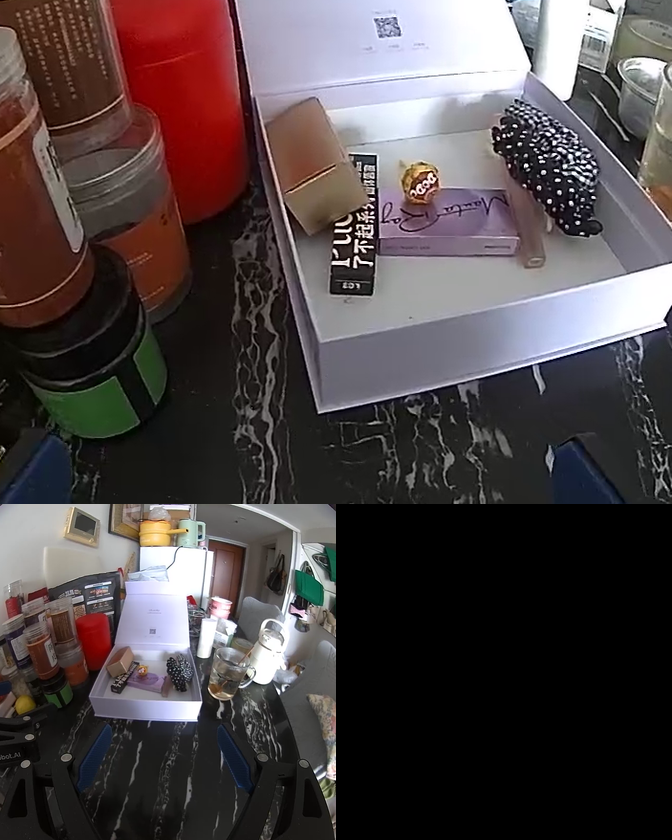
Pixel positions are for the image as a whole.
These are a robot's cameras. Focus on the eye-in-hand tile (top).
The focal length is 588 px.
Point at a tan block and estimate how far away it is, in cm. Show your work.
Location: (314, 171)
Edges: (278, 181), (342, 150)
Span in the image = sqrt((342 - 278)^2 + (181 - 150)^2) = 71 px
True span: about 4.3 cm
Distance = focal length * true span / span in the image = 588 * 4.3 / 71 = 35.6 cm
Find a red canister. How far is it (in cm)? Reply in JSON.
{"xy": [176, 96], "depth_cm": 32.5}
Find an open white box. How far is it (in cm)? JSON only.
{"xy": [501, 324], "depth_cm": 27.3}
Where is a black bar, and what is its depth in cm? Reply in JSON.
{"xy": [353, 239], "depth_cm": 35.0}
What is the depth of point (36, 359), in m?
0.23
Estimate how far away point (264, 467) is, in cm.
27.5
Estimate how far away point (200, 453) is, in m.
0.28
